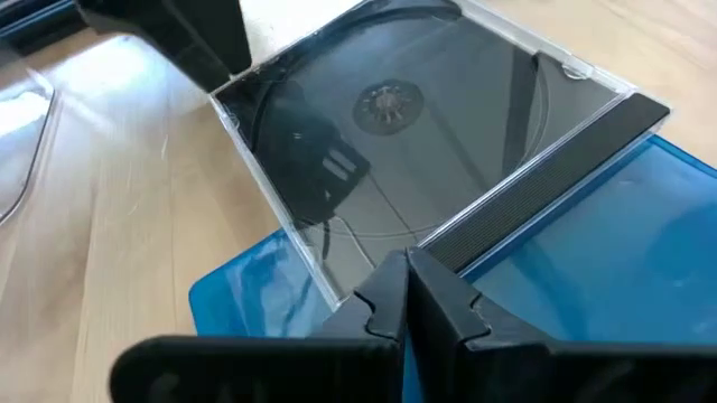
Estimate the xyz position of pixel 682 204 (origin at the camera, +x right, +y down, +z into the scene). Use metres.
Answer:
(0.101, 0.000, 0.113)

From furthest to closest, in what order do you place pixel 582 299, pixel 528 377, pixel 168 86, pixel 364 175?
pixel 168 86 > pixel 364 175 > pixel 582 299 > pixel 528 377

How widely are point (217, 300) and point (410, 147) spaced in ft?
0.315

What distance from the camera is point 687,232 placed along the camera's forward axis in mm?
109

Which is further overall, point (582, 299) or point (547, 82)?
point (547, 82)

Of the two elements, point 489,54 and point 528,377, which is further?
point 489,54

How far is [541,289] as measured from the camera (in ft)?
0.364

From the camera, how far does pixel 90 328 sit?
14.7 centimetres

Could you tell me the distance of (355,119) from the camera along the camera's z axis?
0.542ft

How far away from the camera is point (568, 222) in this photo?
120mm

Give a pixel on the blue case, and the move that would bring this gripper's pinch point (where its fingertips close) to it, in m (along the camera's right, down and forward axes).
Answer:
(583, 269), offset (0.058, 0.001, 0.001)

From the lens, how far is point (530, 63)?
15.8cm

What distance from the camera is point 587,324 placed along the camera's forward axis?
0.103 meters

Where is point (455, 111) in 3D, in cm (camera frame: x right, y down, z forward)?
(4.0, -4.0, 15.3)

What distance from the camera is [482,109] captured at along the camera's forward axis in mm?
151

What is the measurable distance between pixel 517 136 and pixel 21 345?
0.721ft

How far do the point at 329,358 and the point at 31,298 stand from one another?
0.197 m

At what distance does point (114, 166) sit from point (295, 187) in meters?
0.115
